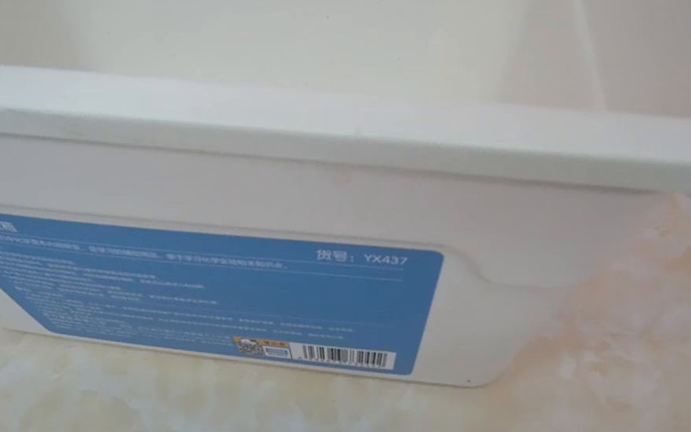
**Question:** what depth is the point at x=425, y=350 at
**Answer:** 22cm

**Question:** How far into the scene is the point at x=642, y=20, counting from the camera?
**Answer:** 19cm

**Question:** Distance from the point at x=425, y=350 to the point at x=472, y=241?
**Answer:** 8cm

